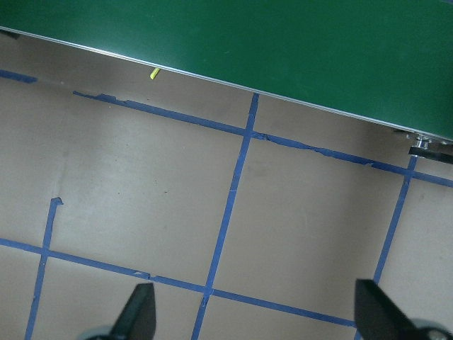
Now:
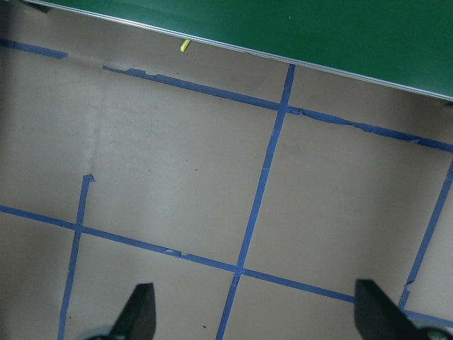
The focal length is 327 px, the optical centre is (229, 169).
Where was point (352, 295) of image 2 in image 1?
[318, 311]
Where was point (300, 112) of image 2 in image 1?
[264, 138]
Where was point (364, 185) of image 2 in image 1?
[324, 205]
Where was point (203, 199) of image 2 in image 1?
[172, 221]
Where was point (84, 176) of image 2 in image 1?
[52, 199]
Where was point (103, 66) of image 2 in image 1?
[74, 92]
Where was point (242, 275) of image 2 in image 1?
[211, 296]
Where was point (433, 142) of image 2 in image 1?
[386, 165]
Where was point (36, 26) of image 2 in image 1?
[6, 51]
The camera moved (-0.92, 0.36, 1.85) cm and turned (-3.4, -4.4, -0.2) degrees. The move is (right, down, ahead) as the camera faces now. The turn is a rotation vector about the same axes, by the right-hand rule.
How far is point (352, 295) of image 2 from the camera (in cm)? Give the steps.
In image 1: (318, 311)
Lens distortion: small
Corrected for the turn = (318, 311) rotated by (3.4, 4.4, 0.2) degrees = (343, 292)
Shift in x = 343 - 352 = -9 px, too small to triangulate
Depth by eye ≈ 47.2 cm
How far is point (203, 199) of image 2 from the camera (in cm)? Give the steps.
In image 1: (172, 221)
Lens distortion: small
Corrected for the turn = (172, 221) rotated by (3.4, 4.4, 0.2) degrees = (198, 201)
Shift in x = 198 - 203 = -5 px, too small to triangulate
Depth by eye ≈ 46.6 cm
